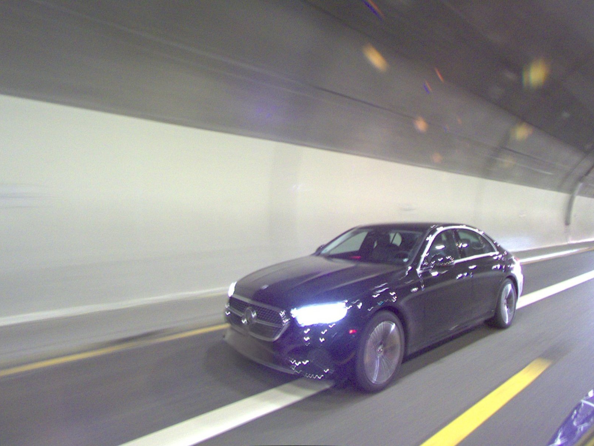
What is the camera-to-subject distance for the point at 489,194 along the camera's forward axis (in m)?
15.2

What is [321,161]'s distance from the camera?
885cm

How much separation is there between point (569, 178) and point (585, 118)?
5.73 metres

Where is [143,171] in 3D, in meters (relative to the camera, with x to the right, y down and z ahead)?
(-2.63, -0.84, 6.29)

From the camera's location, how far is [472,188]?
14127 mm

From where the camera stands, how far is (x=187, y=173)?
266 inches

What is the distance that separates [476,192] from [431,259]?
38.6ft

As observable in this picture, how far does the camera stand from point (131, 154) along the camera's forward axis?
611 cm

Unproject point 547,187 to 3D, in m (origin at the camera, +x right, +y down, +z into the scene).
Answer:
(13.18, -1.78, 19.42)

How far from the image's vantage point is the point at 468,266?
4.47 m

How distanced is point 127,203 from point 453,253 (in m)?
5.05

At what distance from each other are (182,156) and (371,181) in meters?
5.42

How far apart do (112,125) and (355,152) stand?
572 cm

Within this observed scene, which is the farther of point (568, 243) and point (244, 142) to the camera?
point (568, 243)

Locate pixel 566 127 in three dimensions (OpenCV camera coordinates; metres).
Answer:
(11.80, -4.02, 16.11)

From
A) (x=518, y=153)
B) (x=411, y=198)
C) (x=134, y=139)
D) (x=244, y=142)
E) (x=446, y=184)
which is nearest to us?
(x=134, y=139)

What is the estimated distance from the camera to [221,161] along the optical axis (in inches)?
283

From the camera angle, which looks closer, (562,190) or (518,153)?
(518,153)

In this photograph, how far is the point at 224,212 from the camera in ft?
24.0

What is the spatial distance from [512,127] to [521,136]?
1361 mm

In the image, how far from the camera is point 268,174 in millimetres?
7947

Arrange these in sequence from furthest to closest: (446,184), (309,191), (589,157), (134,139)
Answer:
(589,157) > (446,184) > (309,191) > (134,139)

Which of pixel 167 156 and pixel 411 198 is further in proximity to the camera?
pixel 411 198
